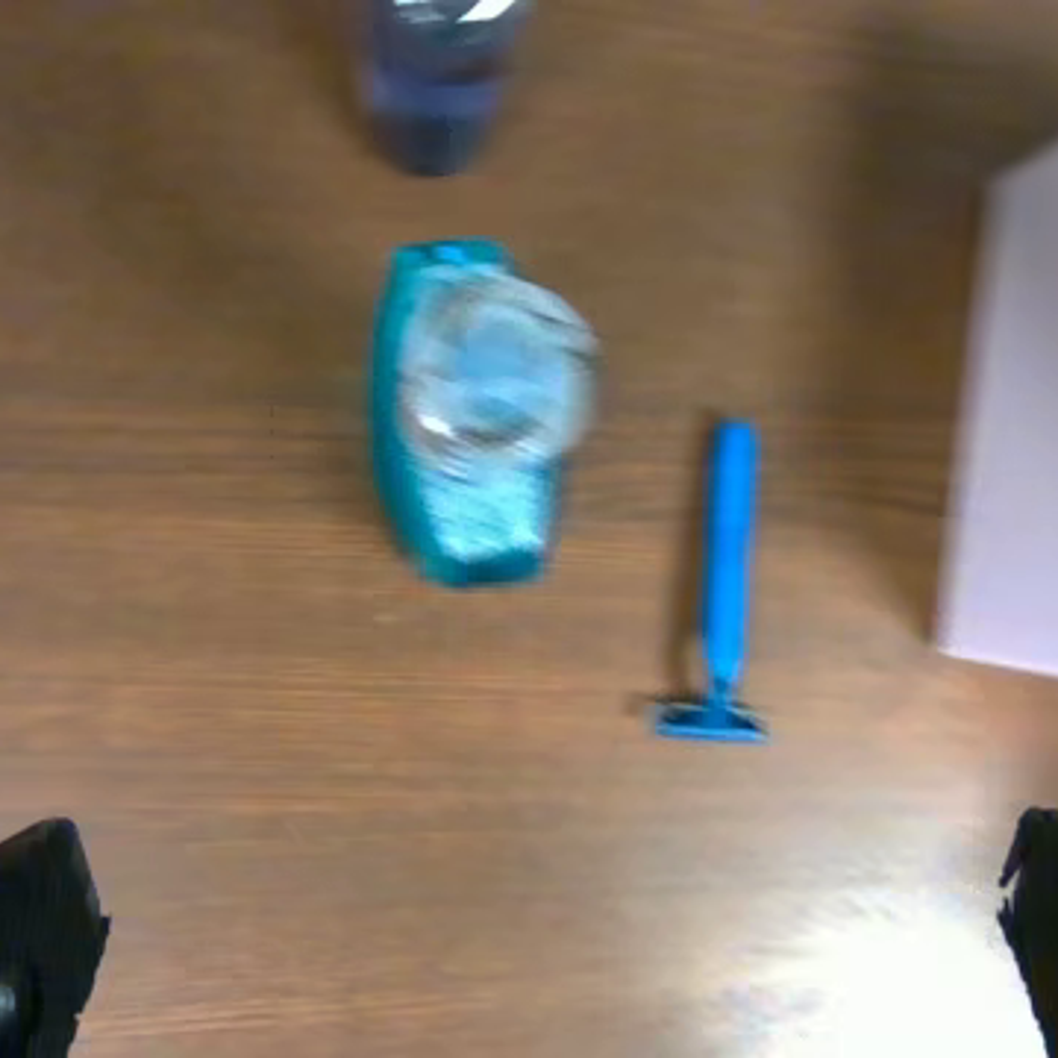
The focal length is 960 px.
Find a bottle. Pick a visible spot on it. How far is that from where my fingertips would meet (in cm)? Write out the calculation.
Where the fingertips would meet: pixel (556, 867), depth ~ 9.5 cm
Bottle: pixel (421, 107), depth ~ 28.2 cm
Forward = object depth - fingertip depth = 28.2 - 9.5 = 18.7 cm
Right of the fingertips ~ -4.2 cm
Down from the fingertips ~ -15.9 cm
Distance = sqrt(forward**2 + right**2 + down**2) = sqrt(18.7**2 + (-4.2)**2 + (-15.9)**2) = 24.9 cm
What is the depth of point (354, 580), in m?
0.322
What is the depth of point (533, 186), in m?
0.340
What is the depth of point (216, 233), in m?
0.317
